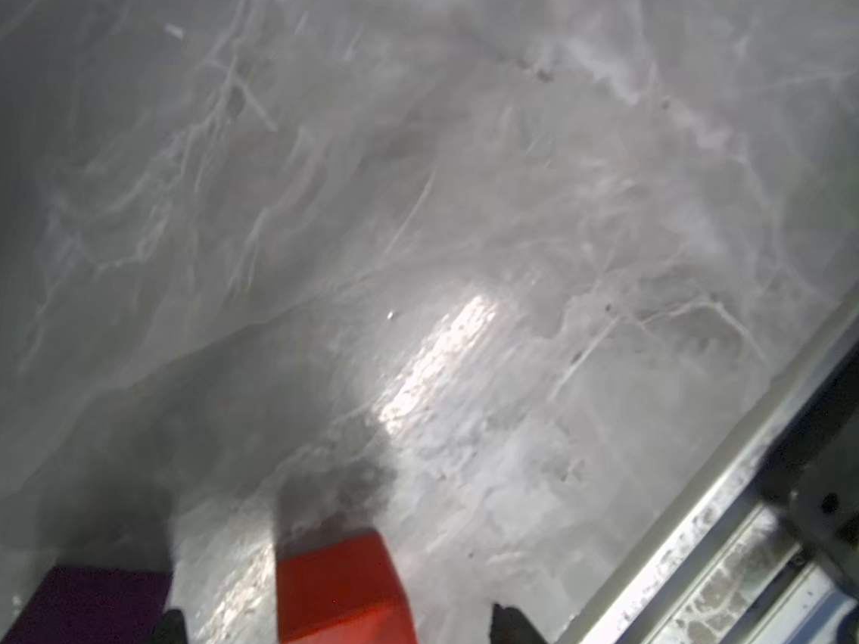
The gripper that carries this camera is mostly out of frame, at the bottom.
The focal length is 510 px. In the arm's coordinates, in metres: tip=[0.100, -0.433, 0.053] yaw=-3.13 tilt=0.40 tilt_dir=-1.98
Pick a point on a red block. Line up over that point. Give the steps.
Red block: pixel (347, 629)
Going straight down, the gripper lands at: (341, 567)
Offset right in the picture ≈ 0.000 m
Offset up in the picture ≈ -0.007 m
Picture right, in the arm's axes = (cos(yaw), sin(yaw)) = (cos(-3.13), sin(-3.13)) = (-1.000, -0.012)
Picture up, in the arm's axes = (-sin(yaw), cos(yaw)) = (0.012, -1.000)
Move = offset right * picture right + offset up * picture up = 0.000 * (-1.000, -0.012) + (-0.007) * (0.012, -1.000) = (0.000, 0.007) m
Goal = tip + move = (0.100, -0.433) + (0.000, 0.007) = (0.100, -0.426) m
Distance to move = sqrt(0.000^2 + 0.007^2) = 0.007 m
Already lined up (within 0.02 m)? 0.007 < 0.02, so yes
